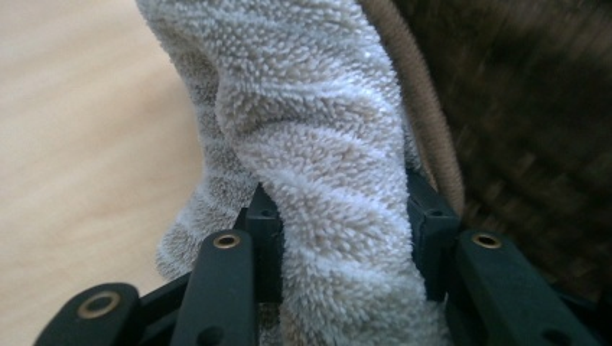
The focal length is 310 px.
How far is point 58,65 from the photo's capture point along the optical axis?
0.212m

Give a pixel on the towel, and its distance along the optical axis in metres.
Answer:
[325, 130], 0.081 metres

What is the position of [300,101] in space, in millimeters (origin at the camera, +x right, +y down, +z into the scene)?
(-1, -18, 80)

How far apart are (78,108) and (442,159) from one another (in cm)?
21.0

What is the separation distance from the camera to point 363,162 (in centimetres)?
7.9

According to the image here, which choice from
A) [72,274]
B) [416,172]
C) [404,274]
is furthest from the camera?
[72,274]

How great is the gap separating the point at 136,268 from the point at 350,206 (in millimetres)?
119

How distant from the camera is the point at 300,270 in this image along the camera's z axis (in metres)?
0.077

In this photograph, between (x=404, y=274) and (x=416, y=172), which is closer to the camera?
(x=404, y=274)

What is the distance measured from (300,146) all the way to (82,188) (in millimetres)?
145

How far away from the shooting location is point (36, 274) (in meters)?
0.142

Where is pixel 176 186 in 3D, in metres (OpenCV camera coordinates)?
(-0.070, 0.007, 0.169)

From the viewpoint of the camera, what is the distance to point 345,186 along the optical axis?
0.078 meters

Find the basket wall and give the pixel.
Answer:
[533, 108]

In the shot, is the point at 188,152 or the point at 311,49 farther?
the point at 188,152

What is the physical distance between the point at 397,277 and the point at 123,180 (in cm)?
15.5

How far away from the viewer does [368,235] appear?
75 millimetres

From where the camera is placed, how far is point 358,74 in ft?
0.265

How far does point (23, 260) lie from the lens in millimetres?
144
